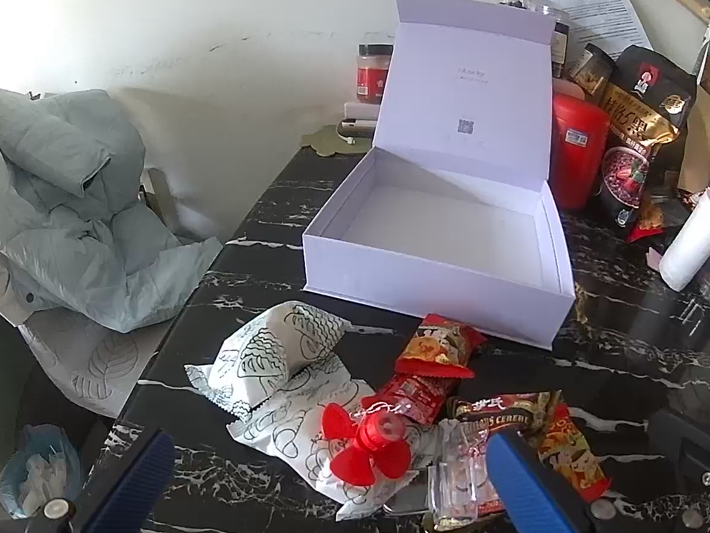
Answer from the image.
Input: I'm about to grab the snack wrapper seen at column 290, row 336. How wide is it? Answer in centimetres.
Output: Approximately 4.4 centimetres.
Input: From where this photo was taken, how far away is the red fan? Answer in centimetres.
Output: Approximately 16.9 centimetres.
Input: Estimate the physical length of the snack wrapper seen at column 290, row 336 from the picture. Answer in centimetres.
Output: Approximately 9.1 centimetres.
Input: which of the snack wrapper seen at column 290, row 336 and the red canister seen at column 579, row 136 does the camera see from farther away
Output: The red canister.
